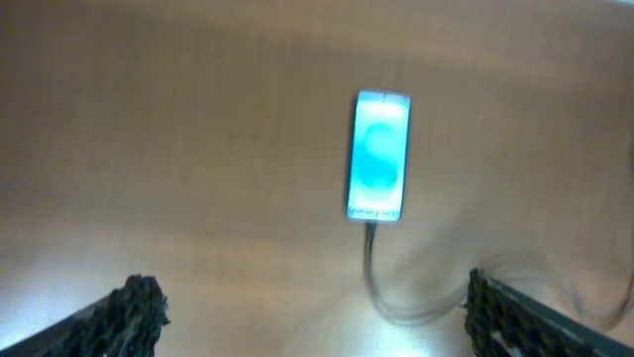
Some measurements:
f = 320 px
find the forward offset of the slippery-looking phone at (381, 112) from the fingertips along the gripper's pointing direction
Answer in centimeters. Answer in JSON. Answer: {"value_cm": 35.2}
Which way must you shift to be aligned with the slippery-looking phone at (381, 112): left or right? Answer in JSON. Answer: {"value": "right"}
